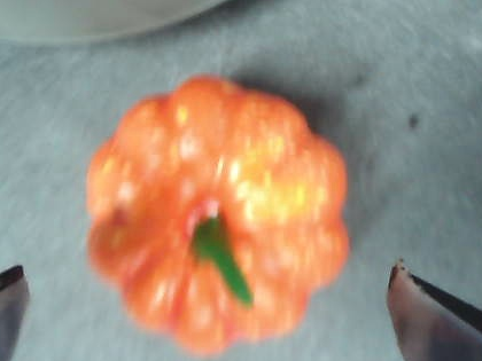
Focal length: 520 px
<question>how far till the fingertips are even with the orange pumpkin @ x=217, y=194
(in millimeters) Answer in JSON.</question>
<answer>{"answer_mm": 18}</answer>
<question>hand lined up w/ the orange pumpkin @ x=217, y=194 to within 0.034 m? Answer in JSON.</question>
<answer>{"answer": true}</answer>
